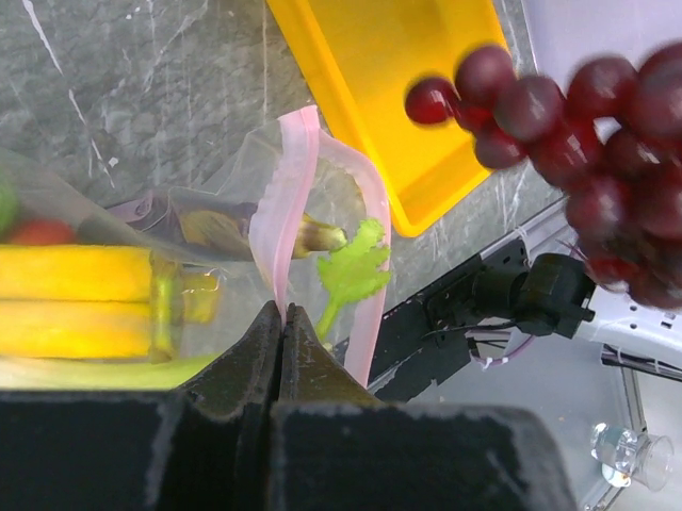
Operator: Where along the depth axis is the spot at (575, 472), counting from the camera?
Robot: ~79.2 centimetres
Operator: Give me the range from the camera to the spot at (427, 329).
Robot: ~57.7 centimetres
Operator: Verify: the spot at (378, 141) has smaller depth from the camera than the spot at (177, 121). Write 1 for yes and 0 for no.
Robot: 0
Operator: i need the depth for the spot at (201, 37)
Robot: ~40.6 centimetres
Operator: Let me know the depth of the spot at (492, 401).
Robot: ~65.5 centimetres
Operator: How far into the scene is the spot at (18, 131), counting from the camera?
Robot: ~33.0 centimetres
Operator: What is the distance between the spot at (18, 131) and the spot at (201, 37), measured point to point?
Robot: ~17.5 centimetres
